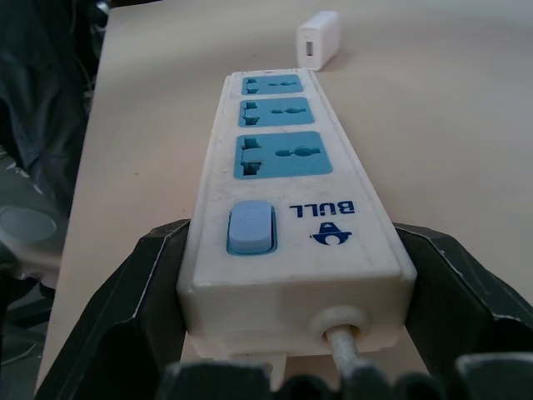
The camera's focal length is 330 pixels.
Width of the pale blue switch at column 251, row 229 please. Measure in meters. 0.011 meters, roughly.
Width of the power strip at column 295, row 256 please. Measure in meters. 0.057 meters, roughly.
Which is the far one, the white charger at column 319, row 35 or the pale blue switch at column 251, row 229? The white charger is the farther one.
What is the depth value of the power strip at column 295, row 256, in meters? Its depth is about 0.076 meters.
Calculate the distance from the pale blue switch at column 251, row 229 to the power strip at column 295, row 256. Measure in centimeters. Looks like 1.2 centimeters.
